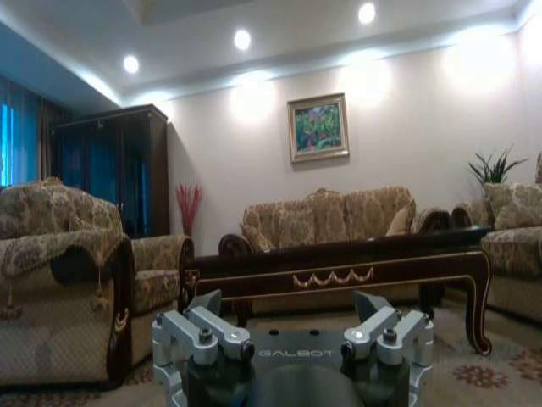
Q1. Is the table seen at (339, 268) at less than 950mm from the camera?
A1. no

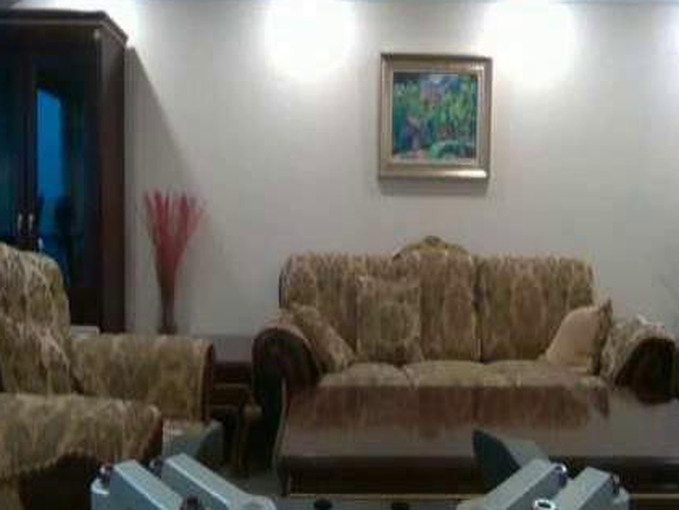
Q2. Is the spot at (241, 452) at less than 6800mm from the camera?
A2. yes

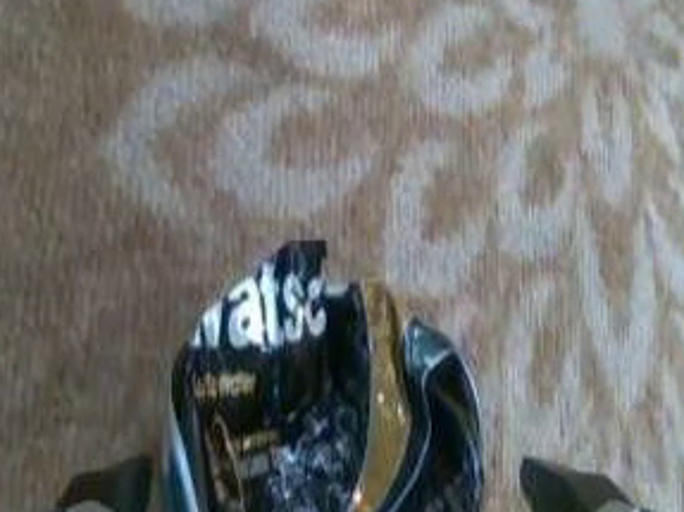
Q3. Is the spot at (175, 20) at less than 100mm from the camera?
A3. no

